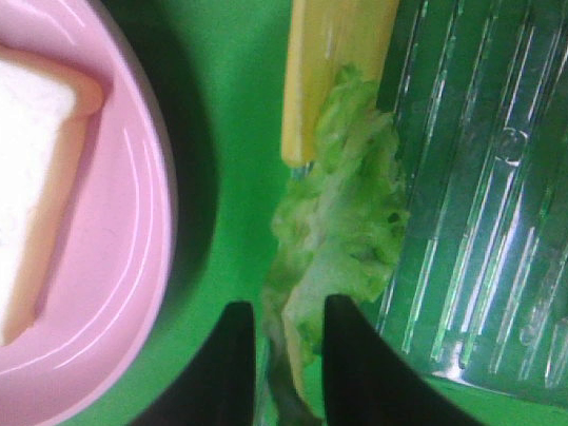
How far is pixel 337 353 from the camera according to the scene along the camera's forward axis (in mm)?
96

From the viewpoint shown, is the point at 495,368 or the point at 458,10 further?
the point at 495,368

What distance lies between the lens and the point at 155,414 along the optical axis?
0.075 m

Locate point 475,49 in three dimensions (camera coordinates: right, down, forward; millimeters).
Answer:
(63, -54, 174)

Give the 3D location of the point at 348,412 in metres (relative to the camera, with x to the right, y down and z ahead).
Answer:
(0.011, 0.034, 0.091)

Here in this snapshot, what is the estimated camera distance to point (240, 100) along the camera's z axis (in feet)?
0.622

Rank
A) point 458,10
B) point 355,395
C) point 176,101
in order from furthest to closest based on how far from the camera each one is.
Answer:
point 176,101, point 458,10, point 355,395

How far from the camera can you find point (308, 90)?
0.397ft

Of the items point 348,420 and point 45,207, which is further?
point 45,207

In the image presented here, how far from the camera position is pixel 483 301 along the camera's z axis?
19.7cm

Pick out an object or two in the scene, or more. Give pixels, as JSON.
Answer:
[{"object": "pale-green lettuce leaf", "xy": [348, 208]}]

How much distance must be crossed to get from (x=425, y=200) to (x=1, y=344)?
0.171 meters

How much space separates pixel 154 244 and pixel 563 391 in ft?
0.536

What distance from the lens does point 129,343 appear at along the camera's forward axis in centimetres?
19.7

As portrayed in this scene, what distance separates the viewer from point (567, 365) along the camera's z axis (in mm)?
201

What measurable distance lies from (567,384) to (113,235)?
182 millimetres

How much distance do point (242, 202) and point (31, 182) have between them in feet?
0.245

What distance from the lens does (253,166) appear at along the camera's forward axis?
0.196m
